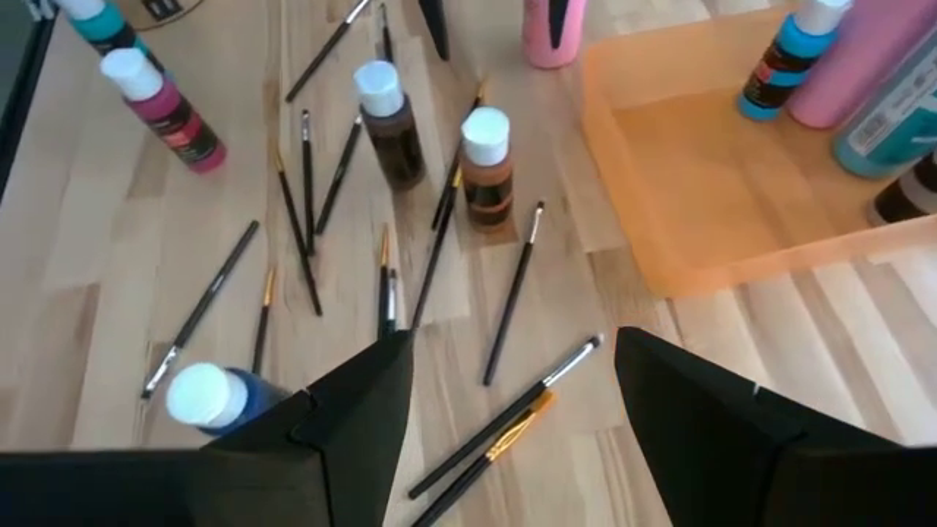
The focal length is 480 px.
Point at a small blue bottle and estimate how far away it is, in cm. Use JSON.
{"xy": [805, 38], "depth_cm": 31.4}
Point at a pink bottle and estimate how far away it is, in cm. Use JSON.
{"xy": [886, 24], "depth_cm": 29.1}
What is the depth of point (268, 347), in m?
0.32
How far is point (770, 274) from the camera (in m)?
0.32
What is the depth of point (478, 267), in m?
0.34
